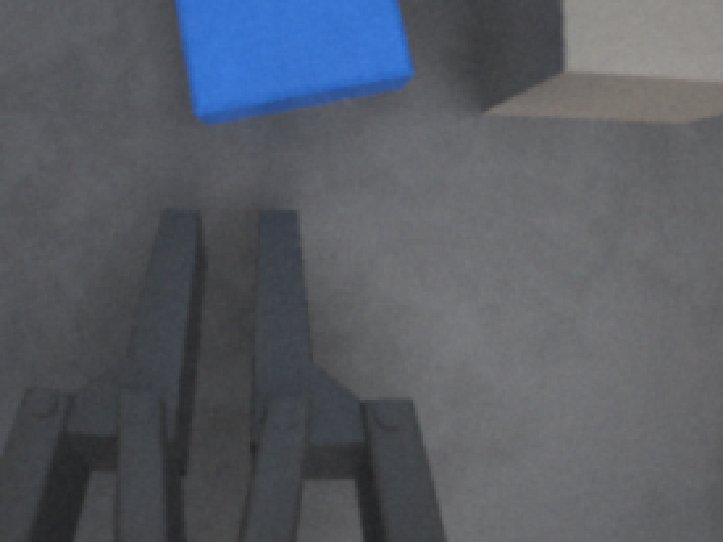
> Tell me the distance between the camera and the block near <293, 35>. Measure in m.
0.115
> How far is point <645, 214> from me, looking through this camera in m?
0.142
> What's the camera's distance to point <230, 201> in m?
0.135
